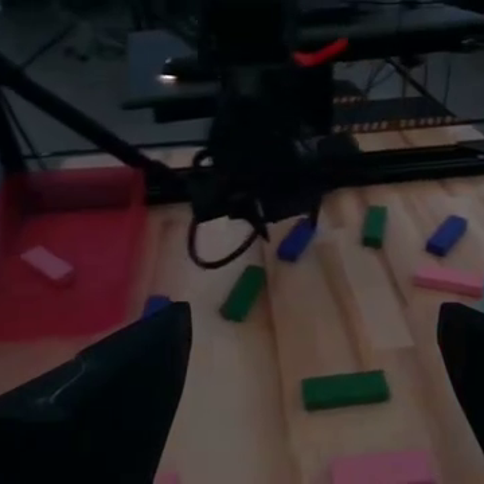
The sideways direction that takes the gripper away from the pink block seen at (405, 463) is left.
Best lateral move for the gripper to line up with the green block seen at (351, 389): right.
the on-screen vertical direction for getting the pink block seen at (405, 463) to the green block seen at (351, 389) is up
